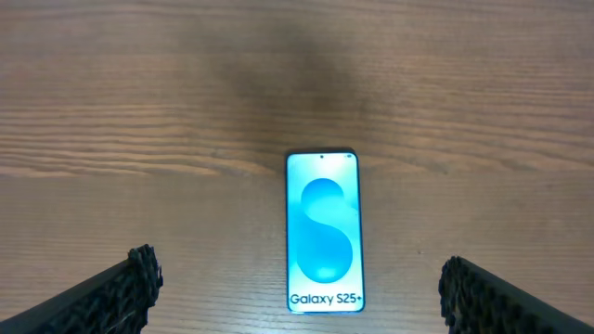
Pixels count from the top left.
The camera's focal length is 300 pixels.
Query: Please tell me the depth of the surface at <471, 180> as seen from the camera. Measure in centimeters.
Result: About 31.6 centimeters.
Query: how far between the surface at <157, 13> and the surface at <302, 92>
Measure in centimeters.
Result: About 20.1 centimeters apart.
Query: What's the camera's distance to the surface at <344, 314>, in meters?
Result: Roughly 0.293 meters from the viewpoint.
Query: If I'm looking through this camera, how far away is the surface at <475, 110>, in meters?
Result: Estimated at 0.330 meters.
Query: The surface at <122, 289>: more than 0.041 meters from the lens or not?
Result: yes
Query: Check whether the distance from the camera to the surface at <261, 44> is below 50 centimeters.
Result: yes
